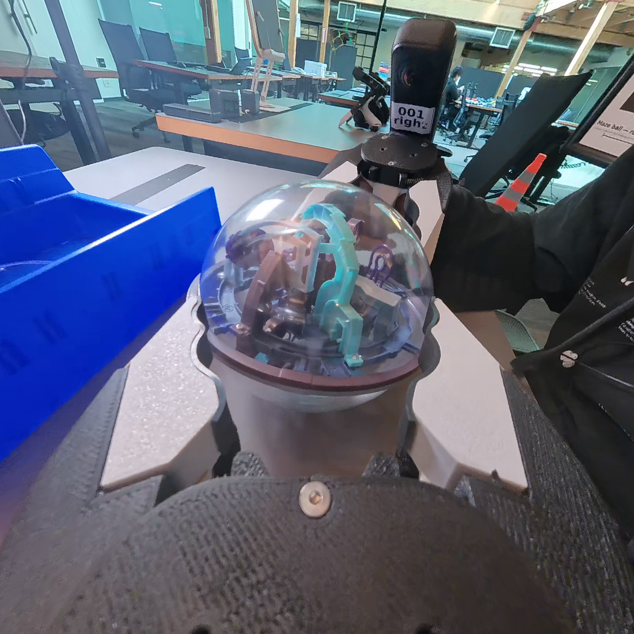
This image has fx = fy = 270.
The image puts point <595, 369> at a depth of 8.7 inches.
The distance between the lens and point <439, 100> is 8.8 inches.
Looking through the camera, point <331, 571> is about 1.6 inches away.
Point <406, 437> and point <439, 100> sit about 10.7 inches from each other.
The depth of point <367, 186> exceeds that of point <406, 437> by 7.6 inches.
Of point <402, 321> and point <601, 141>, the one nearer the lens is point <402, 321>.
